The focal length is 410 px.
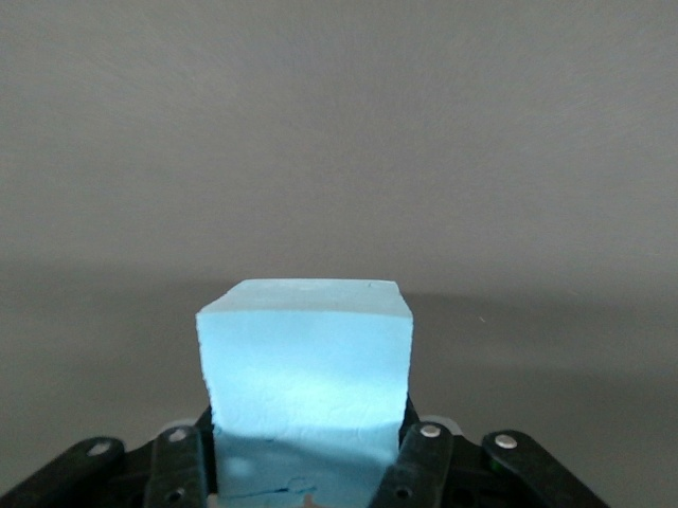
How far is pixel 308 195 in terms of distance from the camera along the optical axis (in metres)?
0.248

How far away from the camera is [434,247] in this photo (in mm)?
251

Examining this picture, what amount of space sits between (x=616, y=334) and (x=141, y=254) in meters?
0.304

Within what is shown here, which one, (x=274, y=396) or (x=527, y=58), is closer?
(x=274, y=396)

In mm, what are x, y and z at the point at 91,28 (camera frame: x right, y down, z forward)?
(-145, -133, 235)

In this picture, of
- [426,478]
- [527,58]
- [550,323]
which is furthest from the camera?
[550,323]

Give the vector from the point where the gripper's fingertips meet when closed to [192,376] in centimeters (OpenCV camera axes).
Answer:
(-8.9, 1.6, 10.6)

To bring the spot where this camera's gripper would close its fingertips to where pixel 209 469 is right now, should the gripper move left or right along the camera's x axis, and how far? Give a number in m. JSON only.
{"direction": "left", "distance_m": 0.028}

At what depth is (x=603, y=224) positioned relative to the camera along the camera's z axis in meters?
0.246

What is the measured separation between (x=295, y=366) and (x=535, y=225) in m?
0.194

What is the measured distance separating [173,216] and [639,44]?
0.945 feet

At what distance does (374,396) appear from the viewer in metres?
0.115

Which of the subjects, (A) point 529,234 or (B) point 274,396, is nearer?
(B) point 274,396

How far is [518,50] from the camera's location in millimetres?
231

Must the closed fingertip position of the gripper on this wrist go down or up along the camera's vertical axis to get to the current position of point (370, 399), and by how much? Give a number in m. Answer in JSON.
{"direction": "up", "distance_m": 0.023}

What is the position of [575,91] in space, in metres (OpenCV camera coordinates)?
(0.134, -0.096, 0.234)

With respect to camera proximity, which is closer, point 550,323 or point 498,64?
point 498,64

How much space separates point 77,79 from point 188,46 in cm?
6.9

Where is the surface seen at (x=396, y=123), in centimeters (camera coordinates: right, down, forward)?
(3.2, -7.9, 24.0)

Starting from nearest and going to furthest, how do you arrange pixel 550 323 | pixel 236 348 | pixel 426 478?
1. pixel 426 478
2. pixel 236 348
3. pixel 550 323

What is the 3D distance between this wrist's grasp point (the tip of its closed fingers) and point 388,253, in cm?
11.6

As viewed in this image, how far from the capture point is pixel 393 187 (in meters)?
0.246

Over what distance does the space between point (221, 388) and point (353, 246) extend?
0.151 meters

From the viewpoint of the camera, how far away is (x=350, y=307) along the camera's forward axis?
4.63 inches

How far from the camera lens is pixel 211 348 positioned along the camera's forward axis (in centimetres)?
11.0

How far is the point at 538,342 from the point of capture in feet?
0.853

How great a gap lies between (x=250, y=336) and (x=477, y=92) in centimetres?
20.0
